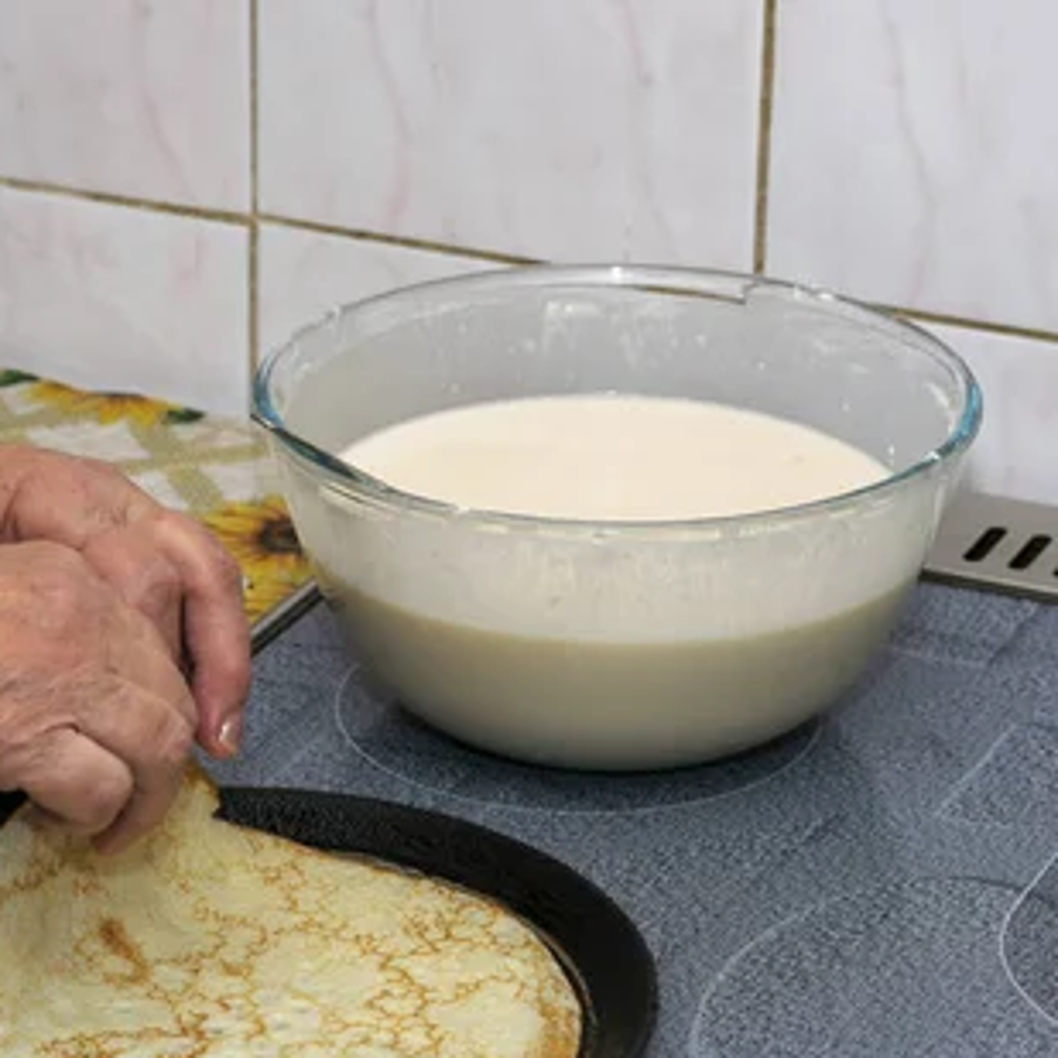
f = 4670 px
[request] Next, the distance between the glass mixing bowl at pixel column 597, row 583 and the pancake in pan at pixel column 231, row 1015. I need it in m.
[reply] 0.19
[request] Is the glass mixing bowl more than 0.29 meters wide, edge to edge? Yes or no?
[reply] No.
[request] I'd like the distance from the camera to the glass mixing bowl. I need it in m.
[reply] 1.43
